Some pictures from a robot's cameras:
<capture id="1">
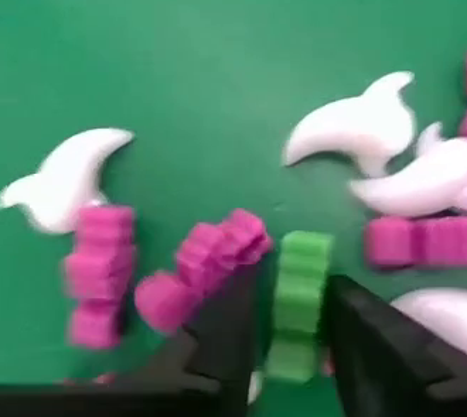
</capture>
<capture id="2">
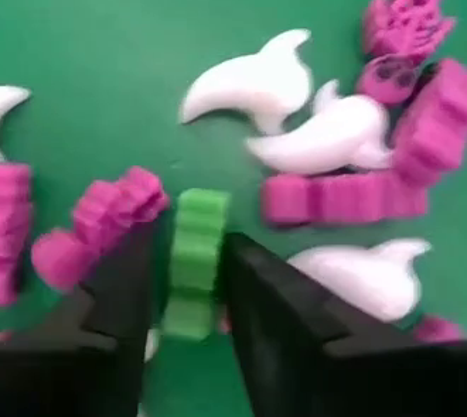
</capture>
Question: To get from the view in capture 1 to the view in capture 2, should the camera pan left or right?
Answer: right

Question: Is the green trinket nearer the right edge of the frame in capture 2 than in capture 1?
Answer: no

